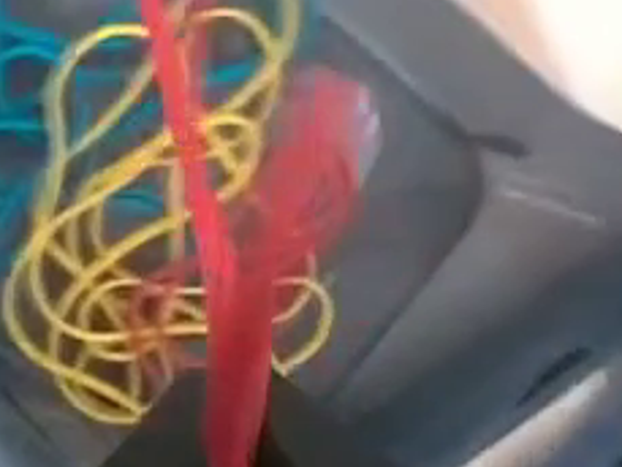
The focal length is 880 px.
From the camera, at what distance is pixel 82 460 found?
240mm

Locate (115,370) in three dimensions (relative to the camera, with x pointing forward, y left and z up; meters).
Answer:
(0.233, 0.053, -0.037)

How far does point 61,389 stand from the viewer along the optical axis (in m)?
0.23

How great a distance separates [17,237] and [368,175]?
98 mm

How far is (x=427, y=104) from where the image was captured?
0.26 metres

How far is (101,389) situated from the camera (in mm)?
233

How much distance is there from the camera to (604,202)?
11.18 inches

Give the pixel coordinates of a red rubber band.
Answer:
(210, 272)

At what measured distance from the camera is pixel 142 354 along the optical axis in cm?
23.4

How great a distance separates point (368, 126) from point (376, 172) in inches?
0.53

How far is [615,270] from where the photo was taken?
0.29 m

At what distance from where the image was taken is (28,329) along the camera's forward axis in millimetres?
223

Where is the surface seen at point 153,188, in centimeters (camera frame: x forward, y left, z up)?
(22.4, 4.1, 1.1)

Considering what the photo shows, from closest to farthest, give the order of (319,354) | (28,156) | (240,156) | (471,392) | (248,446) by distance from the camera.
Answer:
(248,446), (28,156), (240,156), (319,354), (471,392)

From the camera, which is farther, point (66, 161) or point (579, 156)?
point (579, 156)

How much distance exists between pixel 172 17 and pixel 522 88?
0.10 meters

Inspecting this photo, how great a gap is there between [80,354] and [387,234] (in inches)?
3.68

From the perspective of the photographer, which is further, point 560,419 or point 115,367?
point 560,419
